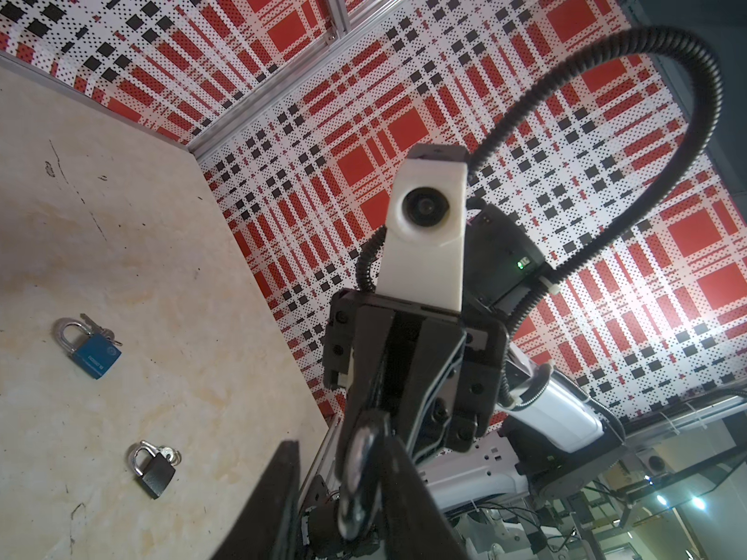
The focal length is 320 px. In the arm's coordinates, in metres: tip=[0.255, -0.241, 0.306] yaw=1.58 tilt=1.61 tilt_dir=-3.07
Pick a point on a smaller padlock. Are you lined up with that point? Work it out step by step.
Smaller padlock: pixel (97, 353)
Spot straight below the gripper: below the picture
Offset right in the picture ≈ -0.045 m
Offset up in the picture ≈ 0.215 m
Picture right, in the arm's axes = (cos(yaw), sin(yaw)) = (cos(1.58), sin(1.58)) = (-0.009, 1.000)
Picture up, in the arm's axes = (-sin(yaw), cos(yaw)) = (-1.000, -0.009)
Move = offset right × picture right + offset up × picture up = -0.045 × (-0.009, 1.000) + 0.215 × (-1.000, -0.009) = (-0.215, -0.047) m
New position = tip + move = (0.255, -0.241) + (-0.215, -0.047) = (0.040, -0.288) m
Length of the move = √((-0.215)² + (-0.047)²) = 0.220 m
Lined up (within 0.02 m)? 0.220 ≥ 0.02, so no
